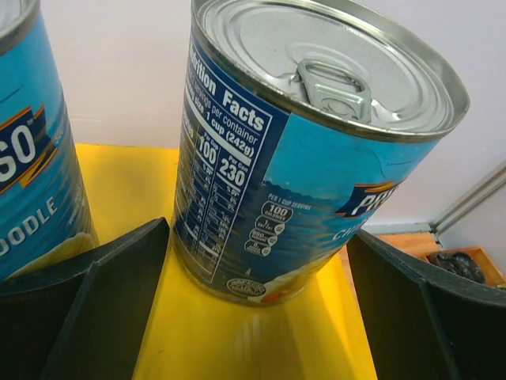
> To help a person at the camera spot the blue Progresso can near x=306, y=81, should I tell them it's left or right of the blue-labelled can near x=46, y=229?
right
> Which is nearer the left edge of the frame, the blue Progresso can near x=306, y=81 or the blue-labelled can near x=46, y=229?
the blue-labelled can
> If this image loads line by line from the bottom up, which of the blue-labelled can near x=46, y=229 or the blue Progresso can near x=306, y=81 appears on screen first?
the blue-labelled can
